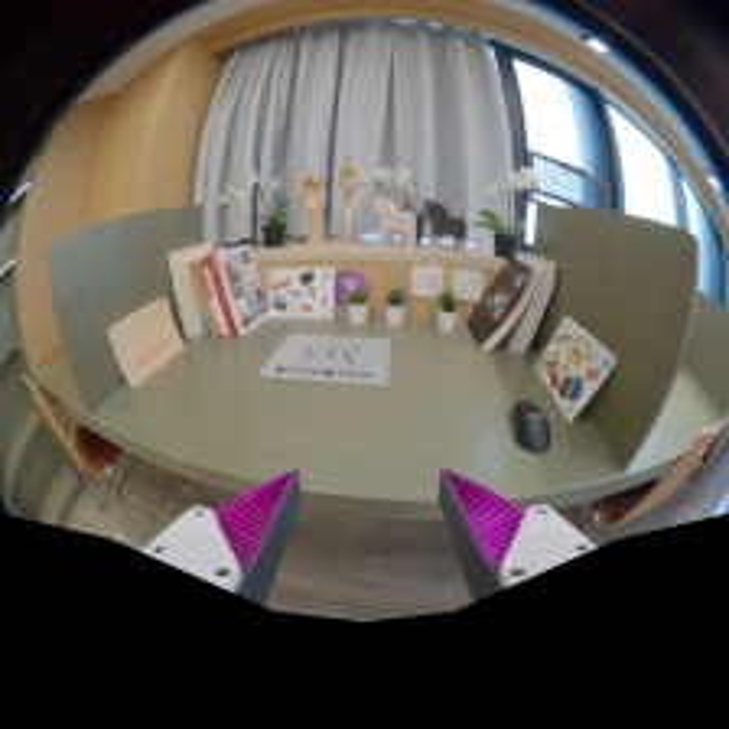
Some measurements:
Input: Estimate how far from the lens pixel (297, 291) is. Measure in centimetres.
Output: About 80.5 centimetres.
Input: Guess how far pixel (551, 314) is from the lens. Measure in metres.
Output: About 0.578 metres.
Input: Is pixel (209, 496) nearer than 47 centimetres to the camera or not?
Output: No.
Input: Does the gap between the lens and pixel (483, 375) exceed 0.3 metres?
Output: Yes.
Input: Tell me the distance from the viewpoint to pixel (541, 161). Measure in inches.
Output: About 34.9 inches.
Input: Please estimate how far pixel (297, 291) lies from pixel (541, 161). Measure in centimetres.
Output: About 130.8 centimetres.
